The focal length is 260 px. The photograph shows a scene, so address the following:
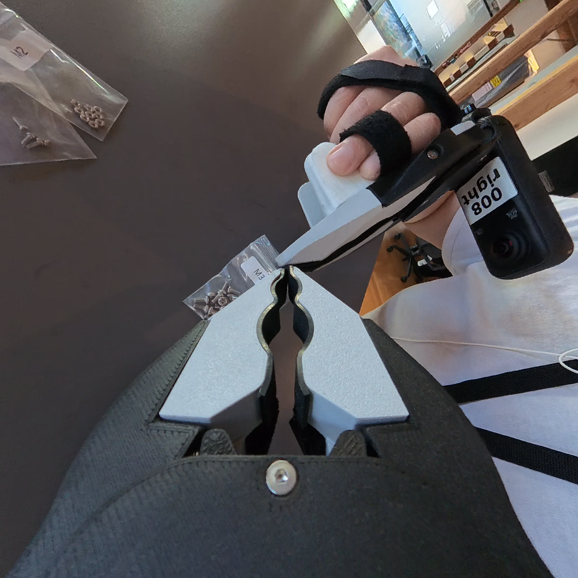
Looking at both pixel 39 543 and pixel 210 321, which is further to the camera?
pixel 210 321

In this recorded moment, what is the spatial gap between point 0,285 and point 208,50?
0.808 ft

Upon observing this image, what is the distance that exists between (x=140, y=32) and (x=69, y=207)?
0.510 feet

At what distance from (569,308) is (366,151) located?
0.192m

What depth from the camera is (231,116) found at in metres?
0.221

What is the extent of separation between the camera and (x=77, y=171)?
12.9 centimetres

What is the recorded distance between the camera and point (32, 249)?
108 millimetres

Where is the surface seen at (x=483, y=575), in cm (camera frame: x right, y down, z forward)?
(2.9, 4.3, 3.8)

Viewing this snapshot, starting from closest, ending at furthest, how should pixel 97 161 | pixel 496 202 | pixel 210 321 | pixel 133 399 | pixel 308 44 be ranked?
pixel 133 399 < pixel 210 321 < pixel 97 161 < pixel 496 202 < pixel 308 44

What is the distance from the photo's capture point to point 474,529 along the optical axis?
0.043m

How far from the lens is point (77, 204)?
0.124 metres

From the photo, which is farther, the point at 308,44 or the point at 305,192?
the point at 308,44

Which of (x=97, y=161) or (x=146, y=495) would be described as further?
(x=97, y=161)

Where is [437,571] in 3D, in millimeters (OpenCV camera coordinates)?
(22, 43, 39)

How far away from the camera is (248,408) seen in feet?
0.226

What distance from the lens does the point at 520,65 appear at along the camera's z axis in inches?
164.49

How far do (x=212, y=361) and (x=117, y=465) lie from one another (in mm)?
32

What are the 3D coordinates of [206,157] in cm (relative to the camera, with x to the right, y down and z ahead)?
(-5.8, -9.1, 18.7)

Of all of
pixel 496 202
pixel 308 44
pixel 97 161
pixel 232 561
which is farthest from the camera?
pixel 308 44

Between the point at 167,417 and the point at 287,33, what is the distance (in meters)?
0.470

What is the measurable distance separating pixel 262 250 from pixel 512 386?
0.648ft

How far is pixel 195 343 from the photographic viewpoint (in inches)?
3.39

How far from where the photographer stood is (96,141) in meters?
0.141
